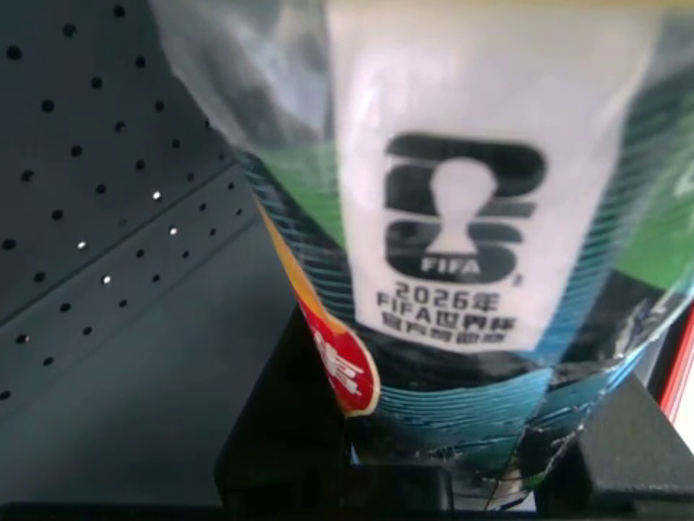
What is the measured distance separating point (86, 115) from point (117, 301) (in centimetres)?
11.5

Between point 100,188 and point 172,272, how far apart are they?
0.079 metres

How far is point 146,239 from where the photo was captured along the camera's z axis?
302 millimetres

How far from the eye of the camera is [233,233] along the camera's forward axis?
360 millimetres

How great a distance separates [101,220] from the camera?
0.273 m

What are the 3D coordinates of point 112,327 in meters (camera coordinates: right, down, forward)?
(-0.146, 0.042, 0.308)

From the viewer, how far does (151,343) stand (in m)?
0.323

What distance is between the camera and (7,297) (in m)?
0.251

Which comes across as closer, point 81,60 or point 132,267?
point 81,60

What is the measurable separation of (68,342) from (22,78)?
147 mm

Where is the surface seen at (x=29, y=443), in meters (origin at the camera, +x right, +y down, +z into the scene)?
(-0.178, 0.103, 0.280)

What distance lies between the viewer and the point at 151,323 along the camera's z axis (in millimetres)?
326

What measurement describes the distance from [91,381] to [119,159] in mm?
138

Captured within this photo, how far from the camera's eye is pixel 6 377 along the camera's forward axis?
267 millimetres

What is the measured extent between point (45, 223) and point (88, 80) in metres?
0.074

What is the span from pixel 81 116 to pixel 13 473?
0.198 m

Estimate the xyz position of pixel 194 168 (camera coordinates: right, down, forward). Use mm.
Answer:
(-95, -57, 307)

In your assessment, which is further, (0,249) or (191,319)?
(191,319)

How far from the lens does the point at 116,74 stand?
0.244 meters

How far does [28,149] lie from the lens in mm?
230
